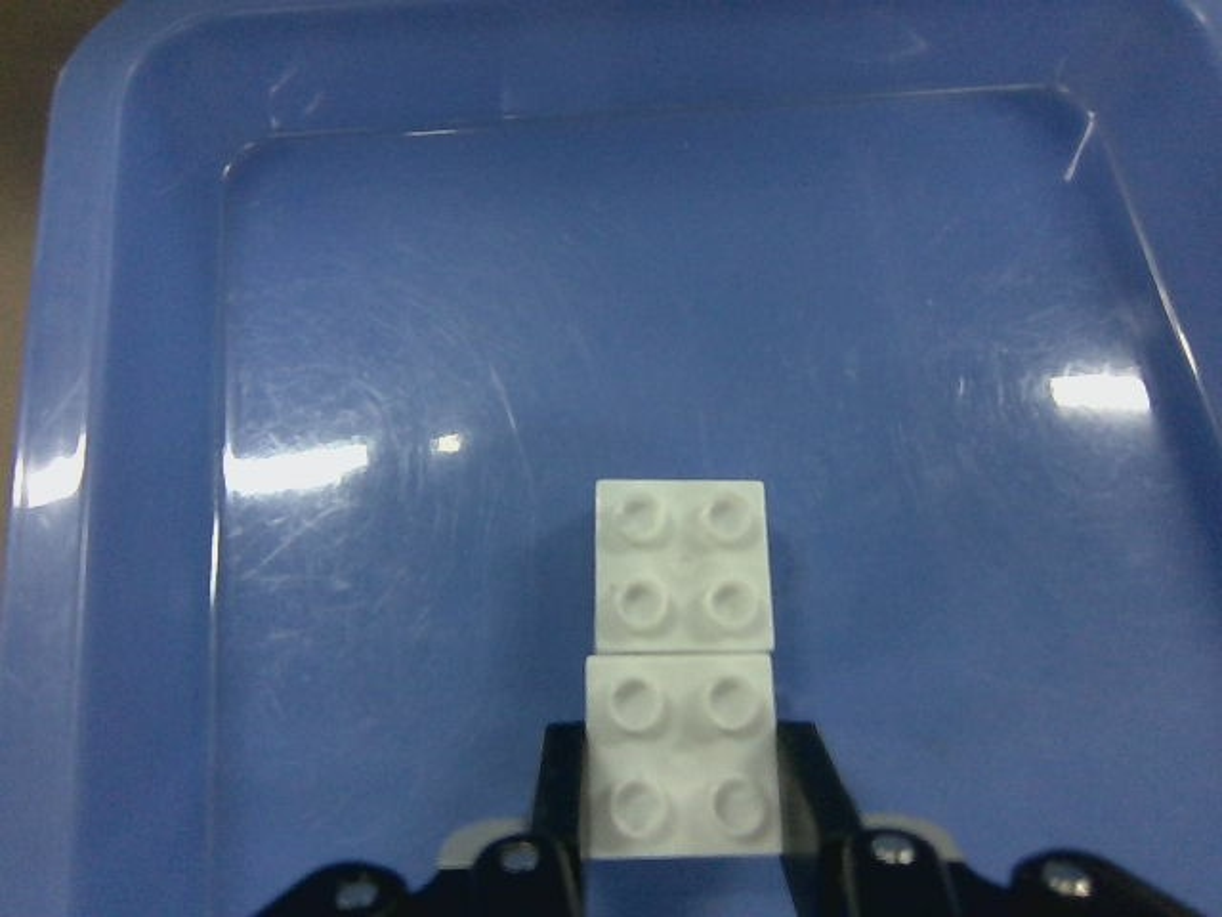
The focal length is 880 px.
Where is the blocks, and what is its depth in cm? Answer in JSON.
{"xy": [682, 572], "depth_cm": 15.9}
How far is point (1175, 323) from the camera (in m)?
0.20
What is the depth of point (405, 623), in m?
0.17
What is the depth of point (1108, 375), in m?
0.20
